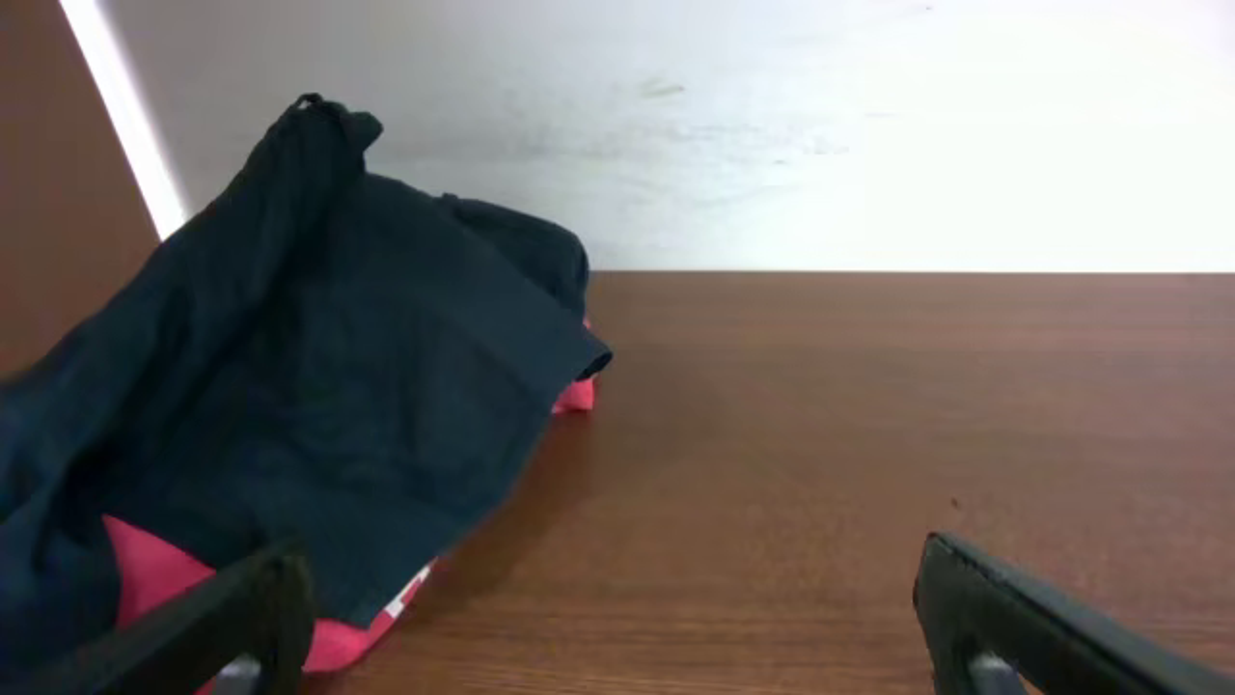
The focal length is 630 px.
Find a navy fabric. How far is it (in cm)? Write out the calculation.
Pixel: (309, 387)
Opposite edges: (124, 288), (406, 582)
Span in pixels = sqrt((406 - 124)**2 + (582 - 288)**2) = 407 px
True span ~ 19.1 cm
Distance = focal length * true span / span in pixels = 630 * 19.1 / 407 = 29.6 cm
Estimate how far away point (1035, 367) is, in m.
0.45
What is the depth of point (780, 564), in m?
0.31
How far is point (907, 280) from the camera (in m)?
0.58
